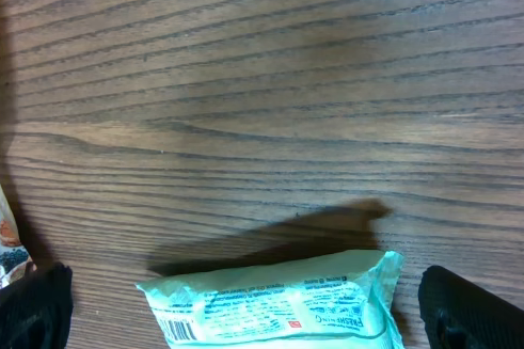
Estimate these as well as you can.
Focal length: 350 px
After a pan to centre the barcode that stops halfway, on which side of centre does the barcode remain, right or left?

Left

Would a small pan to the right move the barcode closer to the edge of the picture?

Yes

